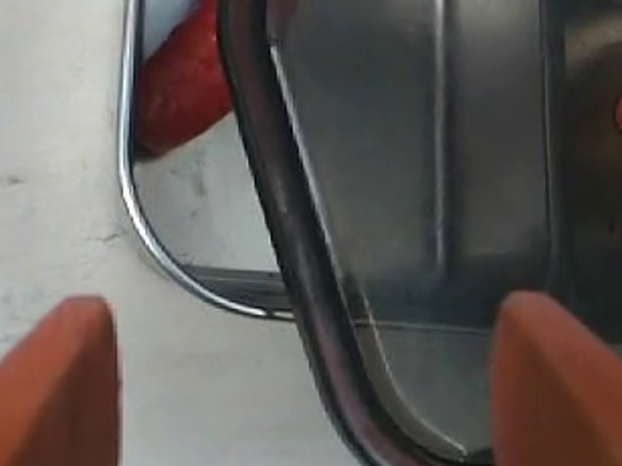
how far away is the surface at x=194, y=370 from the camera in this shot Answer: The z-distance from the camera to the surface at x=194, y=370 is 28.1 centimeters.
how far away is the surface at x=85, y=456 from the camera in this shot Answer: The z-distance from the camera to the surface at x=85, y=456 is 10.6 centimeters.
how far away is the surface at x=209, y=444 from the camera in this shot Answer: The z-distance from the camera to the surface at x=209, y=444 is 28.0 centimeters.
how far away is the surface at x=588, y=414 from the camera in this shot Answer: The z-distance from the camera to the surface at x=588, y=414 is 9.2 centimeters.
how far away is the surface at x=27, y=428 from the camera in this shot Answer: The z-distance from the camera to the surface at x=27, y=428 is 8.8 centimeters.
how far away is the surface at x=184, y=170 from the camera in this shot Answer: The z-distance from the camera to the surface at x=184, y=170 is 28.8 centimeters.
